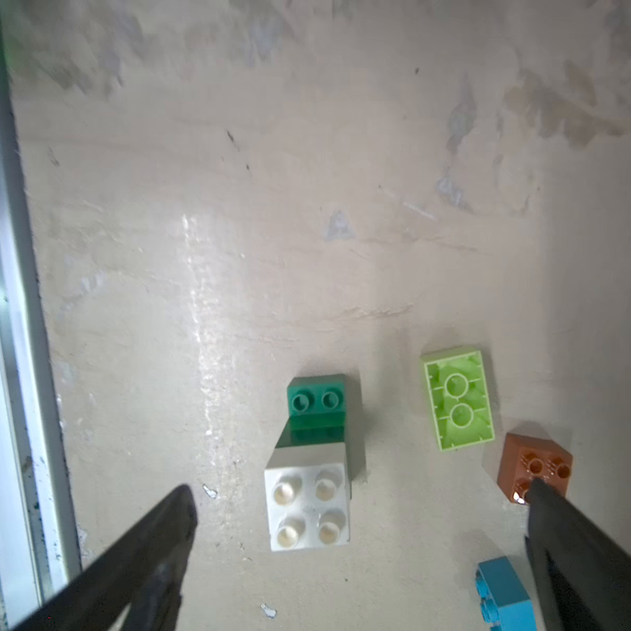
If the dark green lego brick @ column 318, row 403 is handed over to where the lime brick @ column 460, row 400 sits, which way does it travel in the image, right or left?
a: right
b: left
a
Does nudging the light blue brick @ column 502, row 595 on its left side, as the camera sees it, move it farther or closer, relative to the dark green lego brick @ column 318, row 403?
a: farther
b: closer
a
Suppose the cream lego brick @ column 307, row 506 stays put and the lime brick @ column 460, row 400 gets nudged toward it. Seen from the camera, does the lime brick @ column 460, row 400 slide right or left?
a: left
b: right
a
In a Cartesian frame with y pointing up over the image, would subtracting the y of the cream lego brick @ column 307, row 506 from the y of the dark green lego brick @ column 318, row 403 give a negative or positive number?
a: negative
b: positive
b
In which direction, left or right, would the light blue brick @ column 502, row 595 travel across the frame if it were taken away from the middle?
a: left
b: right
b
